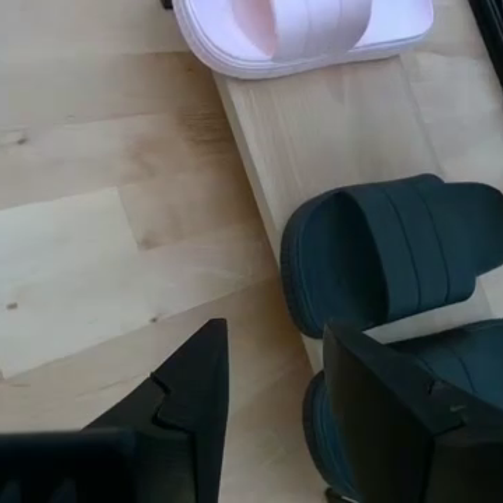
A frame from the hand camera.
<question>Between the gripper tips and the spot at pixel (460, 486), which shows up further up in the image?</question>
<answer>The gripper tips.</answer>
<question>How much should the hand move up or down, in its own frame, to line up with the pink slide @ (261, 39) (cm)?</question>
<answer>Up by 8.7 cm.</answer>
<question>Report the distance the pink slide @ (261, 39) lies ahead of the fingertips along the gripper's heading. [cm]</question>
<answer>21.7 cm.</answer>
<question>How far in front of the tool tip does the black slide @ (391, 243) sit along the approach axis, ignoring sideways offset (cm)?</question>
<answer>16.6 cm.</answer>
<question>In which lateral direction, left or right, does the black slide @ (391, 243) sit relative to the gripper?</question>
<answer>Right.</answer>
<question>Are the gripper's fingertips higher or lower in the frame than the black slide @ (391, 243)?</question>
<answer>Lower.</answer>
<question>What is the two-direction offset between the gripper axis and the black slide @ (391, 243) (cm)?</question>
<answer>Right by 8.5 cm / down by 3.2 cm.</answer>
